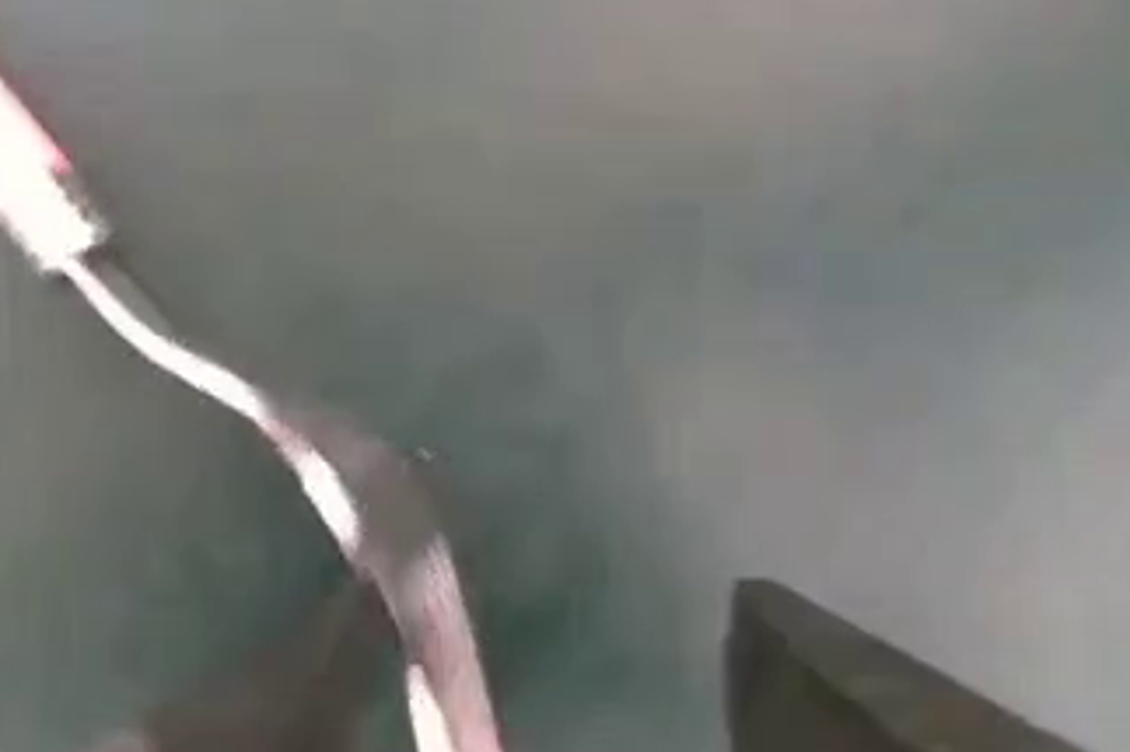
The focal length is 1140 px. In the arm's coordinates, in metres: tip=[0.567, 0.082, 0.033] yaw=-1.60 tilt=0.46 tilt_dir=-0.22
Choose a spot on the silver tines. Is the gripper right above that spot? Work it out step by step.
Silver tines: pixel (432, 617)
Where the gripper would land: (512, 622)
Offset right in the image: about -0.009 m
Offset up in the image: about 0.001 m
Image right, in the arm's axes = (cos(yaw), sin(yaw)) = (cos(-1.60), sin(-1.60)) = (-0.029, -1.000)
Image up, in the arm's axes = (-sin(yaw), cos(yaw)) = (1.000, -0.029)
Move = offset right * image right + offset up * image up = -0.009 * (-0.029, -1.000) + 0.001 * (1.000, -0.029) = (0.001, 0.009) m
Goal = tip + move = (0.567, 0.082) + (0.001, 0.009) = (0.568, 0.091) m
Distance to move = sqrt(0.001^2 + 0.009^2) = 0.009 m
Lined up (within 0.02 m)? 0.009 < 0.02, so yes
